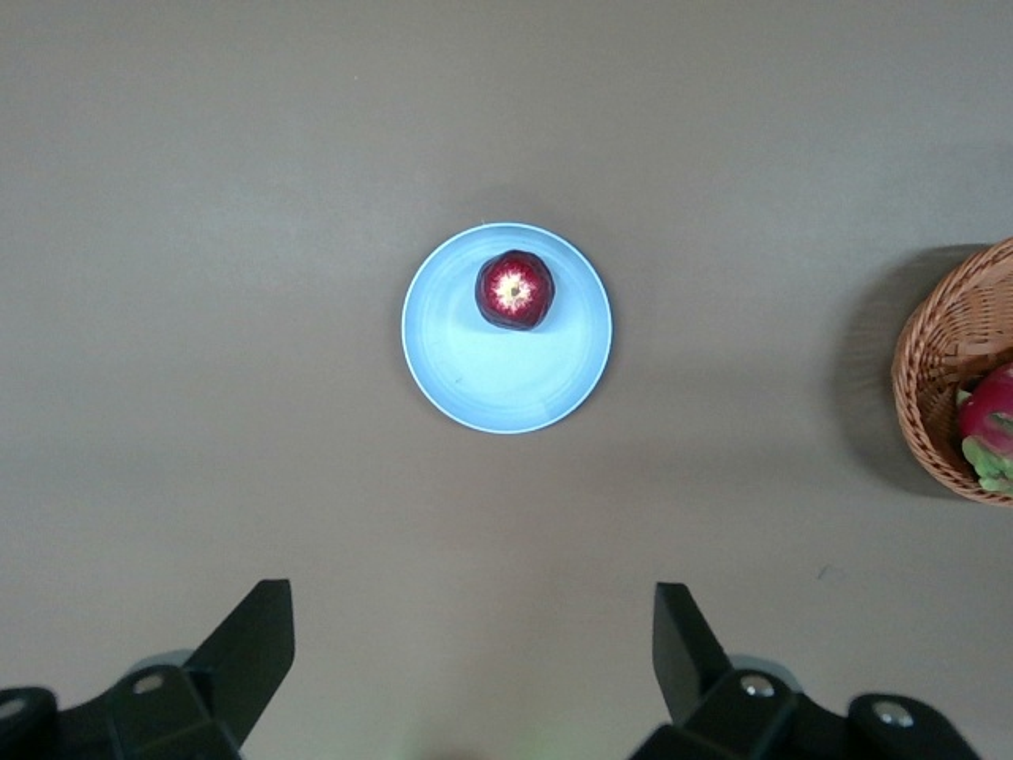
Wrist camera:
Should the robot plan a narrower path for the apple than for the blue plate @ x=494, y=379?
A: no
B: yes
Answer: B
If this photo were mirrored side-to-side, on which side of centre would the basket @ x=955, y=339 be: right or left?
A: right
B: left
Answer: B
